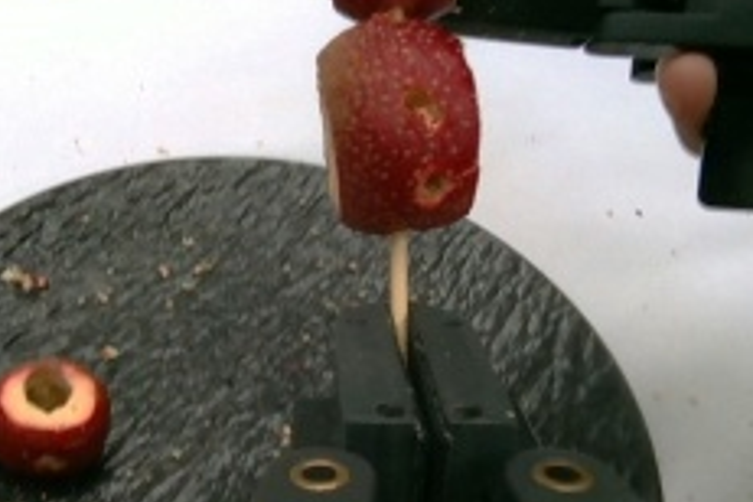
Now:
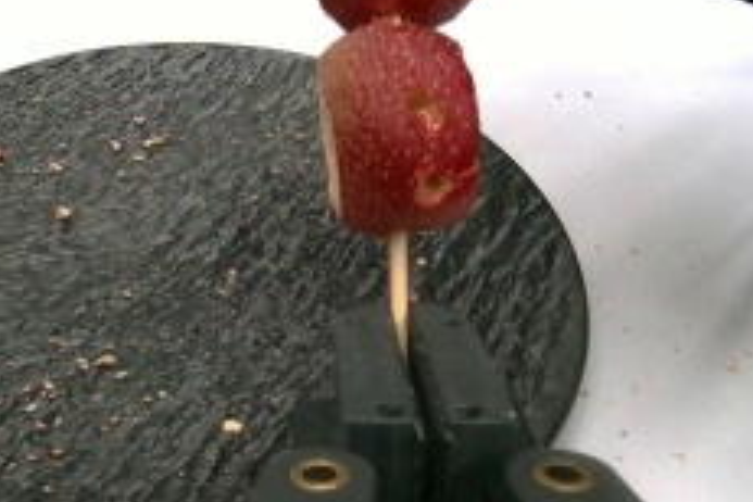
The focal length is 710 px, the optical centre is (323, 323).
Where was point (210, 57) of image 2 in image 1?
[262, 174]
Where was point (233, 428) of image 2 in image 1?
out of view
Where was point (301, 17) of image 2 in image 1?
hidden
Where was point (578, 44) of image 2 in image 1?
[627, 153]
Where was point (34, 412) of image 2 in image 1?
out of view
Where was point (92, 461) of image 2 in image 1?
out of view
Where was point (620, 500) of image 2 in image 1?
on the gripper
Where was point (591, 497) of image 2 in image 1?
on the gripper
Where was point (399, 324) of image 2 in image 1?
on the gripper
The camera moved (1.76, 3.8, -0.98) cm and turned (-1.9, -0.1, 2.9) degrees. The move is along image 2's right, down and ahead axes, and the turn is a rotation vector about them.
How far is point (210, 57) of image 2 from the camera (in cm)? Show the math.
Same point in image 1: (262, 174)
Lens distortion: small
Corrected for the turn = (262, 174) rotated by (1.9, 0.1, -2.9) degrees = (255, 153)
Shift in y = 153 - 57 = 96 px
Pixels from centre = 153 - 323 = -170 px
Depth = (focal length × move down - pixels from centre × move ahead) / shift = (710 × 3.8 - (-170) × (-0.98)) / 96 = (2698 - 166.6) / 96 = 2531.4 / 96 = 26.4 cm
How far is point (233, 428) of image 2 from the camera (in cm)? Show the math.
Same point in image 1: out of view, so can't triangulate
Depth ≈ 16.8 cm
